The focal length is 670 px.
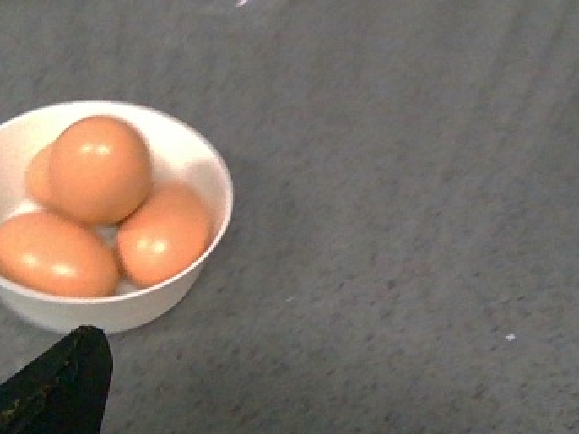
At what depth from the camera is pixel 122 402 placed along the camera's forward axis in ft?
0.932

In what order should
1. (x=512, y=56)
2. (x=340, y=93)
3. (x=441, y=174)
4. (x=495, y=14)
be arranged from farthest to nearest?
1. (x=495, y=14)
2. (x=512, y=56)
3. (x=340, y=93)
4. (x=441, y=174)

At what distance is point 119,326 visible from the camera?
294 millimetres

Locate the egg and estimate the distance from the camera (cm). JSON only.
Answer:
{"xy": [98, 168], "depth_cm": 27.6}

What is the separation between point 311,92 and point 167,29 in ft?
0.378

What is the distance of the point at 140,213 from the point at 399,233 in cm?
15.0

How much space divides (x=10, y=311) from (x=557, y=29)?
1.680 ft

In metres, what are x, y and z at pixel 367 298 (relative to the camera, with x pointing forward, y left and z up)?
(0.343, -0.040, -0.041)

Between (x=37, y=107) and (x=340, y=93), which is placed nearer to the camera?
(x=37, y=107)

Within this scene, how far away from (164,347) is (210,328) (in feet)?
0.074

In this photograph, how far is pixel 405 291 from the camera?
0.350 meters

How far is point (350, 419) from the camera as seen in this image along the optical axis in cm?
29.5

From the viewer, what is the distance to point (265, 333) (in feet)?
1.045

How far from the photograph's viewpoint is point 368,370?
314 millimetres

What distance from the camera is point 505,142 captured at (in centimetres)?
45.9

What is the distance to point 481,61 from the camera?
0.529 m

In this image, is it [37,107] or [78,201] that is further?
[37,107]

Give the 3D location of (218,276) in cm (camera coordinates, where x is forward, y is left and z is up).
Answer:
(33.6, 3.5, -2.9)
